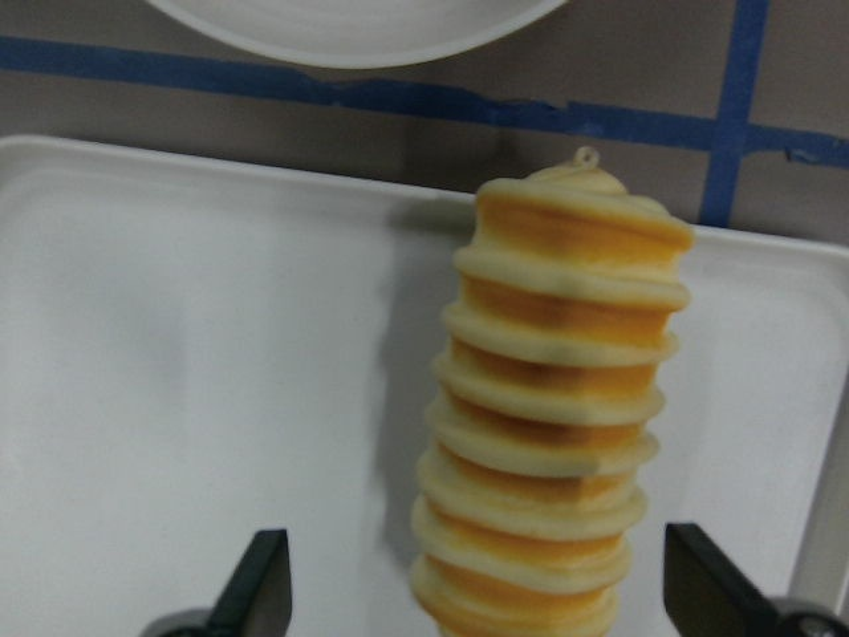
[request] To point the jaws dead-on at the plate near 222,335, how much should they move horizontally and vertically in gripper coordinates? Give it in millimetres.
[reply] left: 79 millimetres, up: 47 millimetres
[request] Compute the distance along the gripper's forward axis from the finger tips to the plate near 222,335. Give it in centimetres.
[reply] approx. 4.8 centimetres
